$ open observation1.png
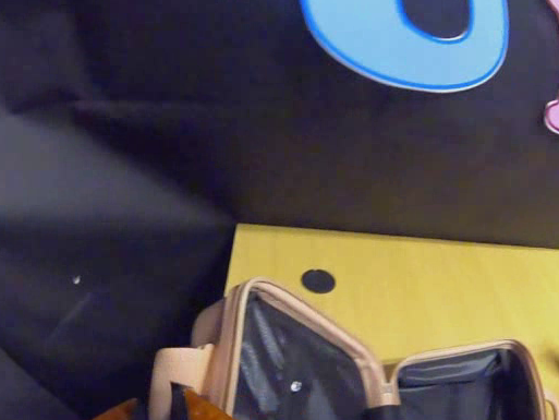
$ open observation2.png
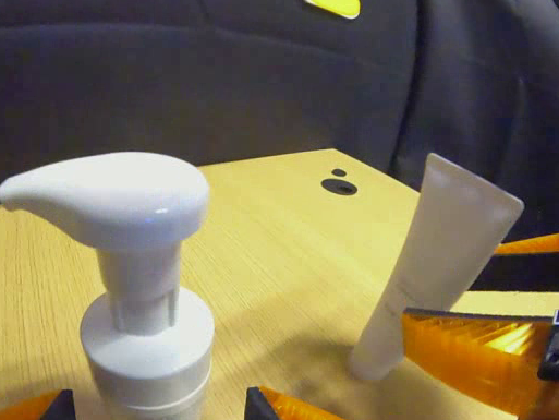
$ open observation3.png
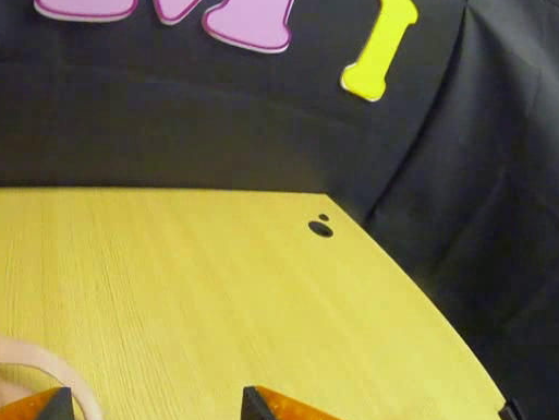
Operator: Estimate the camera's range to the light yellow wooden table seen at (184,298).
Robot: 0.395 metres, roughly.
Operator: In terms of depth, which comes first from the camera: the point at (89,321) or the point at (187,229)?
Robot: The point at (89,321).
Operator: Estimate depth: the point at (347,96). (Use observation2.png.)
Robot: Approximately 0.633 metres.
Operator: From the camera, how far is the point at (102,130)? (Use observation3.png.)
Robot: Its depth is about 0.432 metres.
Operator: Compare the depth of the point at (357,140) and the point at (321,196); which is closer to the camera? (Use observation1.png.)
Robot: The point at (357,140).
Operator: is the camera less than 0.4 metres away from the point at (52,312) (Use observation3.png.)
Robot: yes
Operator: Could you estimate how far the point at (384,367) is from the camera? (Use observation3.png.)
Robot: I'd estimate 0.432 metres.
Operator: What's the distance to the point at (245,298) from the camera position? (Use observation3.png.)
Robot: Roughly 0.438 metres from the viewpoint.
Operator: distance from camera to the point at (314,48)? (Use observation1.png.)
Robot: Around 0.323 metres.
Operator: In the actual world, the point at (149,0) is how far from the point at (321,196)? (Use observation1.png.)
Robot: Around 0.356 metres, point to point.
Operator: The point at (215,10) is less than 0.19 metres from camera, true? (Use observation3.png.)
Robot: no
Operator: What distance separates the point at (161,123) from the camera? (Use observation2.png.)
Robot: Estimated at 0.443 metres.
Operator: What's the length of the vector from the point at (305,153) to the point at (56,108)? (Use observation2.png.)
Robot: Around 0.454 metres, point to point.
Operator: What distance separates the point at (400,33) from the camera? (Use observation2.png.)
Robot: It's 0.645 metres away.
